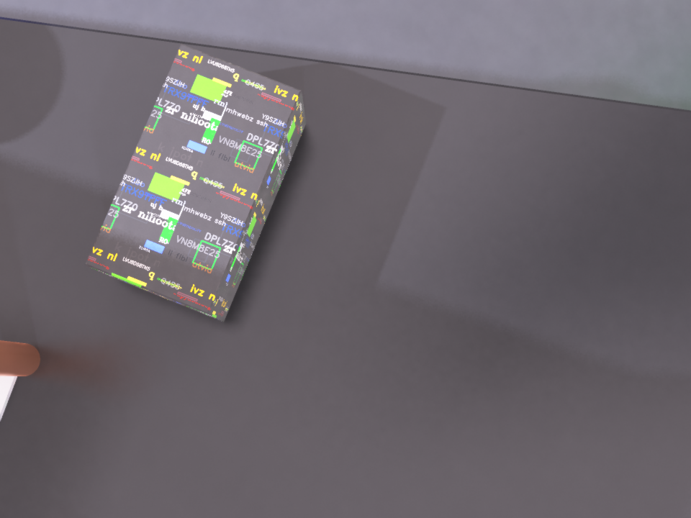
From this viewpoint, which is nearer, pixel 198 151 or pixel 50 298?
pixel 198 151

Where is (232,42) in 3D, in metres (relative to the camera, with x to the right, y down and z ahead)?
(-0.143, -0.272, 1.241)

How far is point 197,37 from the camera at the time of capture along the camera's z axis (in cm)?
124.2

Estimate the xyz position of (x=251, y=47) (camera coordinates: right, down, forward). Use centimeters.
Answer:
(-11.8, -26.7, 124.1)

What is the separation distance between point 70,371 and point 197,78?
18.8 cm

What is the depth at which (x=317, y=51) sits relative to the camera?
1241mm

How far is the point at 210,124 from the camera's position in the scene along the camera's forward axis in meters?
0.523

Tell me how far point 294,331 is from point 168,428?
92 mm

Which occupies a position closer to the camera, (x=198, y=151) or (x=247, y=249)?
(x=198, y=151)

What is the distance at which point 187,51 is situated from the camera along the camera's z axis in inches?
20.77

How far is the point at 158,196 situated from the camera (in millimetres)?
518

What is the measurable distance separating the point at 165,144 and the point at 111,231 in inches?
2.12

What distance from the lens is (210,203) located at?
51.7 centimetres

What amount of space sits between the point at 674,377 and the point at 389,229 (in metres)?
0.188

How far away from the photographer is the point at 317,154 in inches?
23.28

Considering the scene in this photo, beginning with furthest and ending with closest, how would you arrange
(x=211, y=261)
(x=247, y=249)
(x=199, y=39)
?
(x=199, y=39)
(x=247, y=249)
(x=211, y=261)

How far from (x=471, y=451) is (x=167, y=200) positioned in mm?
225

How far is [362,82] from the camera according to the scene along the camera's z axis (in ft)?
1.958

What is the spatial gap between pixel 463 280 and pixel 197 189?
168 mm

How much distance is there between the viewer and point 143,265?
20.21 inches

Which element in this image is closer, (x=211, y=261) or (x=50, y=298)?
(x=211, y=261)

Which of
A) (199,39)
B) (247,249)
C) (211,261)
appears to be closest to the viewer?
(211,261)

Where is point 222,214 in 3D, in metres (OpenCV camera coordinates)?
(-0.064, -0.023, 0.517)
